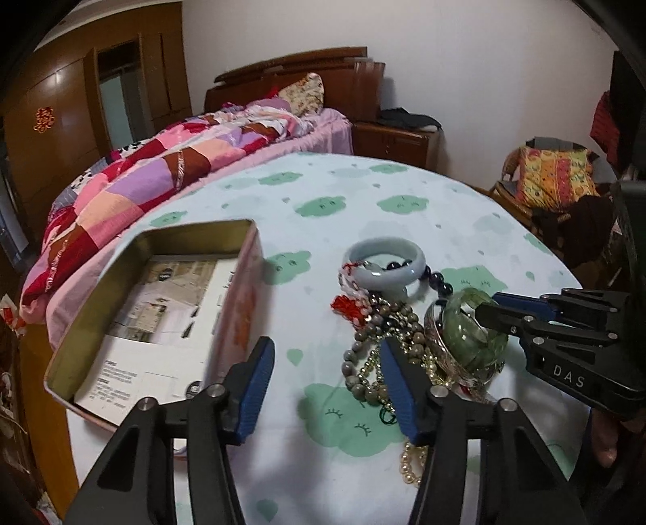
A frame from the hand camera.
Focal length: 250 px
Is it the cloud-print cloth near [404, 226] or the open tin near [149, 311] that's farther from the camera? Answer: the cloud-print cloth
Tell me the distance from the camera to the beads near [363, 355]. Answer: 16.6 centimeters
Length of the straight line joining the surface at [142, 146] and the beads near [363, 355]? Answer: 138.0 centimeters
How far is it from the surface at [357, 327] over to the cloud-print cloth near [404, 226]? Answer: 15.3 centimeters
